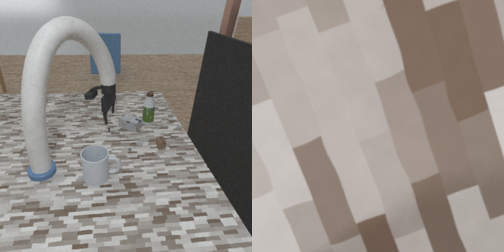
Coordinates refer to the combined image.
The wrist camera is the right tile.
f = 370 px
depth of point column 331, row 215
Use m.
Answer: Approx. 0.131 m
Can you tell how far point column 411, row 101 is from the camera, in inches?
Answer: Approx. 5.1 in
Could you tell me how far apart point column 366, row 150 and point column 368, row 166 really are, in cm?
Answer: Approx. 0.6 cm
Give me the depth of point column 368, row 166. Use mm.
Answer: Approx. 130 mm
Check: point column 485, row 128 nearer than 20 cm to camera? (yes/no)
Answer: Yes
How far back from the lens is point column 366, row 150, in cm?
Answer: Approx. 13.0 cm
